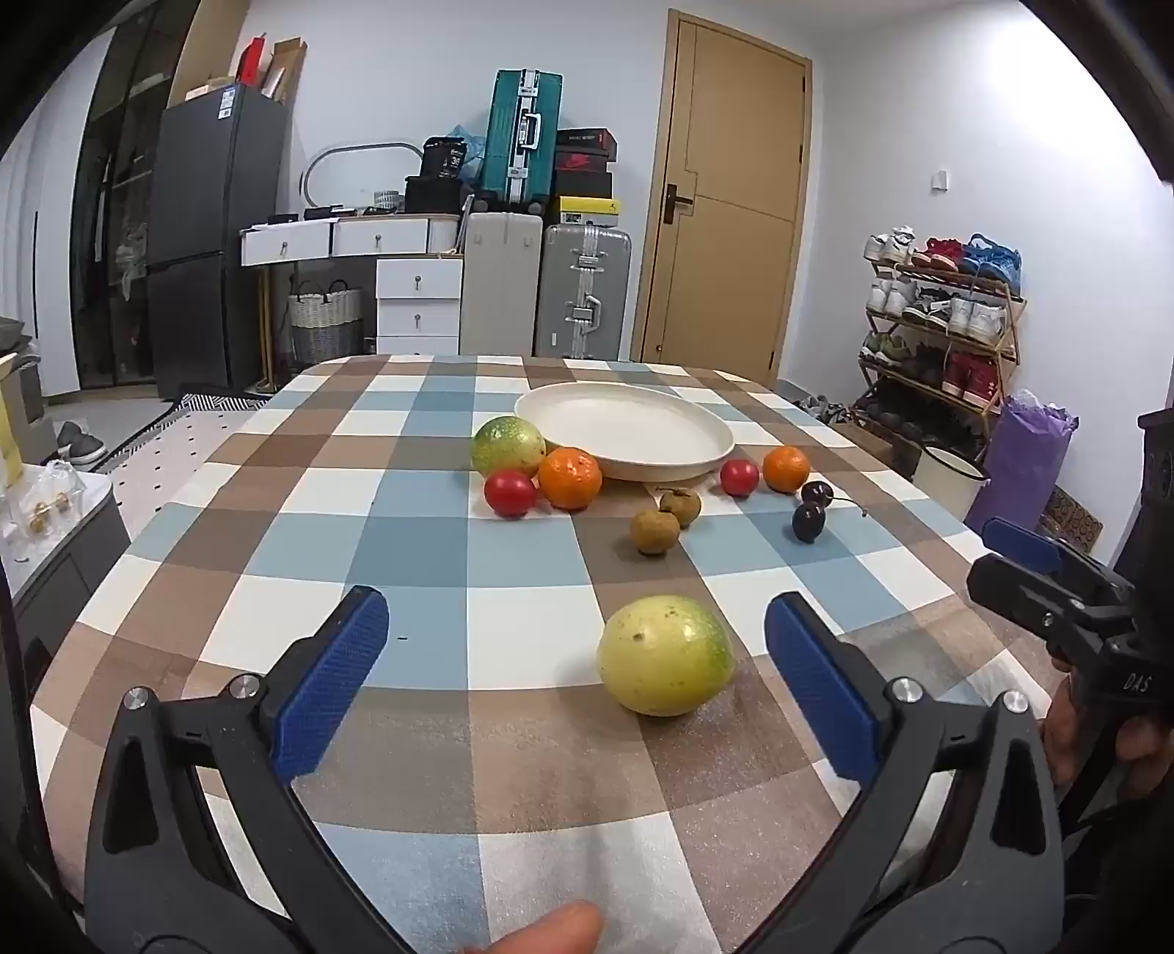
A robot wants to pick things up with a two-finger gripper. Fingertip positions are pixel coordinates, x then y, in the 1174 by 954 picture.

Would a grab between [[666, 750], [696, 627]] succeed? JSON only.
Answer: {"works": true}

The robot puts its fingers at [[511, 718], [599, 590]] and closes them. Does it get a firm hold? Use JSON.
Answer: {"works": false, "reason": "misses"}

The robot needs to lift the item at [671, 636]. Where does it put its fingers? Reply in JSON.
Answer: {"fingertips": [[555, 658], [759, 682]]}

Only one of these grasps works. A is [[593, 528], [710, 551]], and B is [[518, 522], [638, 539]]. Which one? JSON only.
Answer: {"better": "A", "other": "finger_hits_object"}

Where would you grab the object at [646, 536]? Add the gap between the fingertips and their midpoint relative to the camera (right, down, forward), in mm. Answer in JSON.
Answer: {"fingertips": [[622, 525], [681, 562]], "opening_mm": 46, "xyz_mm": [45, 50, 264]}

